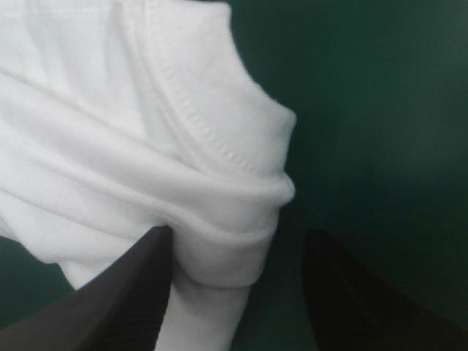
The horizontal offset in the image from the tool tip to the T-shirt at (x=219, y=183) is 0.5 cm to the left.
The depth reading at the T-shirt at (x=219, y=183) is 10.9 cm.
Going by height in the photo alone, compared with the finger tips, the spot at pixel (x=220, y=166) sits higher.
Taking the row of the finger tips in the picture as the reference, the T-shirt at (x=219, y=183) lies above it.
